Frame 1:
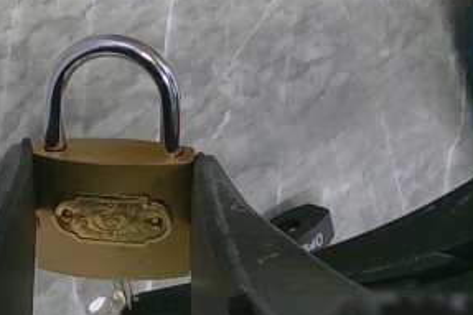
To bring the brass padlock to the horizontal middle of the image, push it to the right.
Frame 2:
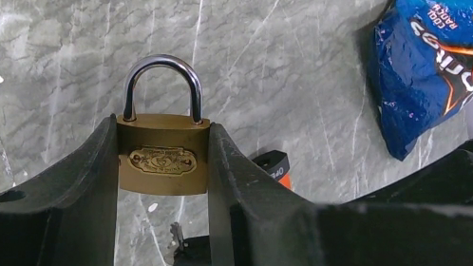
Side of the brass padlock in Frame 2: left.
